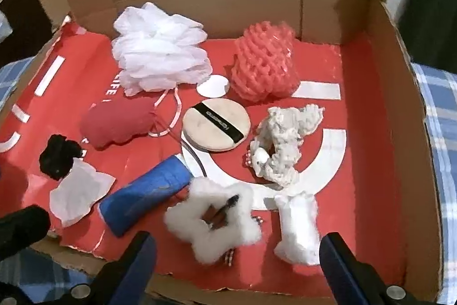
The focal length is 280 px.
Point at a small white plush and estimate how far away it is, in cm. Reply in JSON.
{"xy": [183, 218], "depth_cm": 17.5}
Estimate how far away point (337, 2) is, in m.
0.221
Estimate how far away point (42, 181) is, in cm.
22.3
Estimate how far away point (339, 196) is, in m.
0.188
